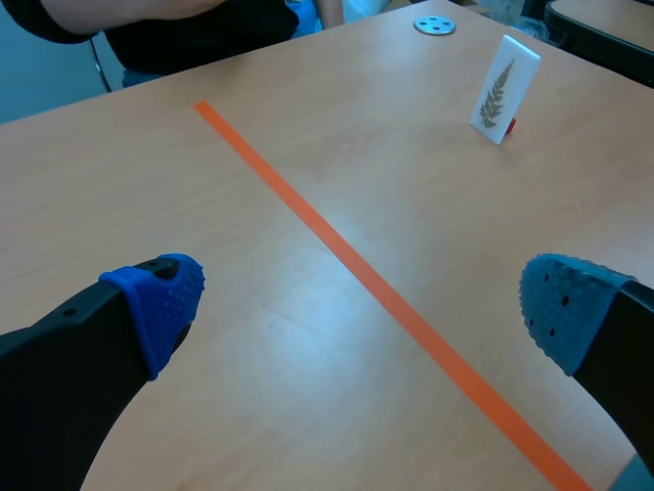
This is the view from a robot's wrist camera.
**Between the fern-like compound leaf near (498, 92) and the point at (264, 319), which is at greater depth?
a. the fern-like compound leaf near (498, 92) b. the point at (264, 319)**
a

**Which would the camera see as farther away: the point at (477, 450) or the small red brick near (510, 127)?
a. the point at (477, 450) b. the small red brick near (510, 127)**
b

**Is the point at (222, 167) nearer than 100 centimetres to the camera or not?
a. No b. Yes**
b

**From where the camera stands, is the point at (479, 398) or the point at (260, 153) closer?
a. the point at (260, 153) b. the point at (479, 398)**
b

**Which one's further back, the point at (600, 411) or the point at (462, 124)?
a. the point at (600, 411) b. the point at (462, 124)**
b

